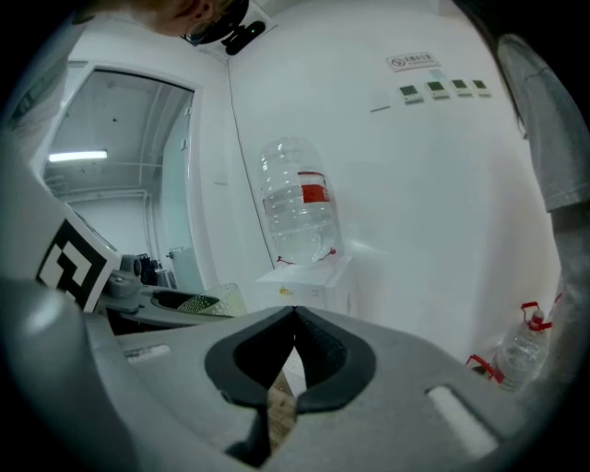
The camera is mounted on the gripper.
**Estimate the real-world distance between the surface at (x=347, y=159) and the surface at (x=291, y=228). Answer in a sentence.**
The vector from the surface at (x=347, y=159) to the surface at (x=291, y=228) has a length of 40.0 cm.

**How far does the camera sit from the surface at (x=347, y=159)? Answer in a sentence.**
In this image, the depth of the surface at (x=347, y=159) is roughly 54.0 cm.

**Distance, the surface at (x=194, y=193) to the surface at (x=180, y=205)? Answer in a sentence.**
The direct distance between the surface at (x=194, y=193) and the surface at (x=180, y=205) works out to 24.1 cm.

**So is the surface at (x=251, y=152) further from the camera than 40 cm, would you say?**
Yep

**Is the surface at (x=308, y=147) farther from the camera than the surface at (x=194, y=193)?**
Nope

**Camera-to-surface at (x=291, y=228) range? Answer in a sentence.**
The surface at (x=291, y=228) lies at roughly 43.5 cm from the camera.

